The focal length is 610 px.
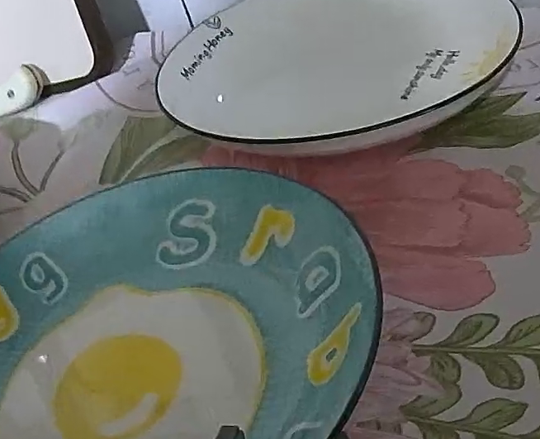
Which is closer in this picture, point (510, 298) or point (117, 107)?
point (510, 298)

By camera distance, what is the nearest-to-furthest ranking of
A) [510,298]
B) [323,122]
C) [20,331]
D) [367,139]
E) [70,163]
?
[510,298], [20,331], [367,139], [323,122], [70,163]

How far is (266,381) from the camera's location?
0.607ft

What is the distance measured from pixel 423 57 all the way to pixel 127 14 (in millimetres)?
250

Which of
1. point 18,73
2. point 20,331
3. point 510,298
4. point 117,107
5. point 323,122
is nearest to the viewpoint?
point 510,298

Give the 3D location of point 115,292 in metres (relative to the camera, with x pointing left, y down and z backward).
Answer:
(0.061, 0.028, -0.237)

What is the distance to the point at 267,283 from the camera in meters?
0.21

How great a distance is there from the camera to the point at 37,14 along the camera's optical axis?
42.7cm

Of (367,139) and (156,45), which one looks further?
(156,45)

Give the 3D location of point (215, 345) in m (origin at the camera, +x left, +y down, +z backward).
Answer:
(0.018, 0.042, -0.205)

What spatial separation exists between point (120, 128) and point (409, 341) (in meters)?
0.25

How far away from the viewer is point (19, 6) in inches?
16.81

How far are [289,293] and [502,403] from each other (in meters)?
0.08

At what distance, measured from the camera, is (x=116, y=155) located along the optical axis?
362mm

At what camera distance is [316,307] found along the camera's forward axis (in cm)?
18.8

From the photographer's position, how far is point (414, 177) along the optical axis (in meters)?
0.27

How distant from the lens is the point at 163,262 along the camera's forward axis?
0.24 meters

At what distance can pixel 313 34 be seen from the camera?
15.19 inches

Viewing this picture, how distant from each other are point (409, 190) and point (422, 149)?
0.099 ft

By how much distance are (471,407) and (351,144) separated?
130 mm

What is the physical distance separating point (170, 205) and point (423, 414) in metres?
0.12

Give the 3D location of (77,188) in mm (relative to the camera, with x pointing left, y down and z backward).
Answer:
(112, -20, -349)
